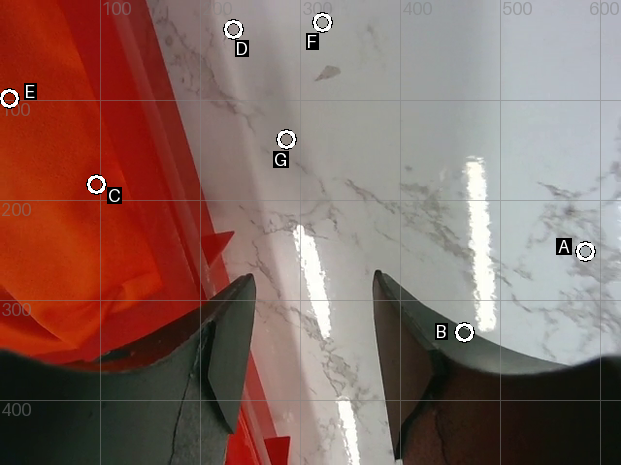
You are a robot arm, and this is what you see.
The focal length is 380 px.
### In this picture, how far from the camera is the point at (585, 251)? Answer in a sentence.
Measured from the camera, the point at (585, 251) is 207 millimetres away.

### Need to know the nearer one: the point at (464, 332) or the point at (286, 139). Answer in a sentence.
Of the point at (464, 332) and the point at (286, 139), the lower depth value goes to the point at (464, 332).

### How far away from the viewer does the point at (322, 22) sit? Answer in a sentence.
From where the picture was taken, the point at (322, 22) is about 176 millimetres away.

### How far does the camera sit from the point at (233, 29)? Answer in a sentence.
By my estimate, the point at (233, 29) is 178 millimetres from the camera.

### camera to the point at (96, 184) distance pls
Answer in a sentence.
In this image, the depth of the point at (96, 184) is roughly 163 millimetres.

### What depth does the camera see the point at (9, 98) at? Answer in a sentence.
In this image, the depth of the point at (9, 98) is roughly 145 millimetres.

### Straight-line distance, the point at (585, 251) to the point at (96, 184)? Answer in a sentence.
The point at (585, 251) and the point at (96, 184) are 249 millimetres apart.

